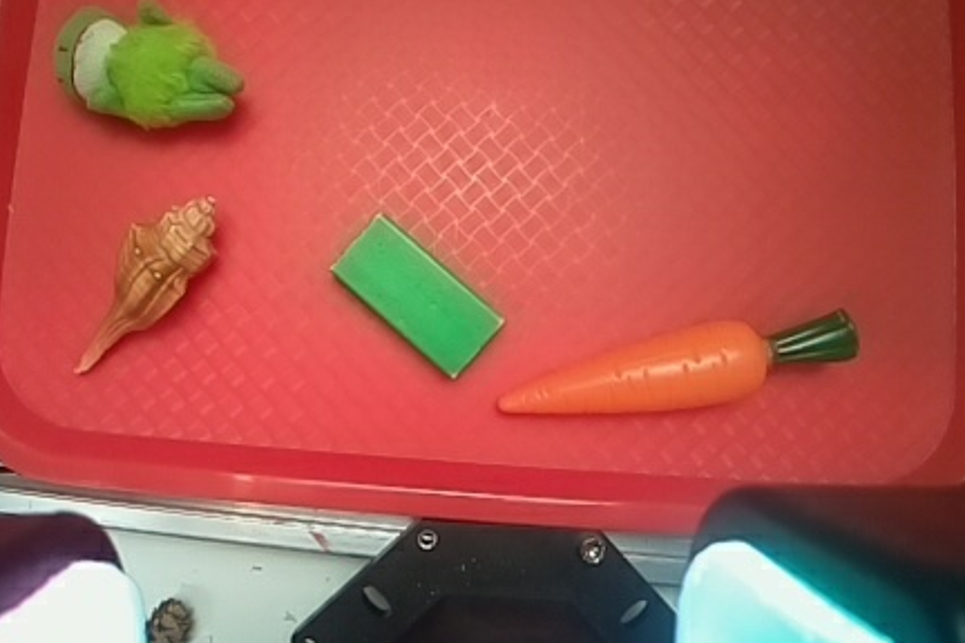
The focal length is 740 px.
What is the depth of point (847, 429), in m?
0.27
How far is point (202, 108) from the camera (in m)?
0.27
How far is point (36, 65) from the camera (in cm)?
30.3
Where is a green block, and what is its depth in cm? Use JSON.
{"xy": [409, 289], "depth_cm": 27.1}
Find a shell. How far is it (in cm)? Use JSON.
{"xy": [161, 255], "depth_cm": 26.2}
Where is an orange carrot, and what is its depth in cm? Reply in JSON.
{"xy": [713, 362], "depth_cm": 25.6}
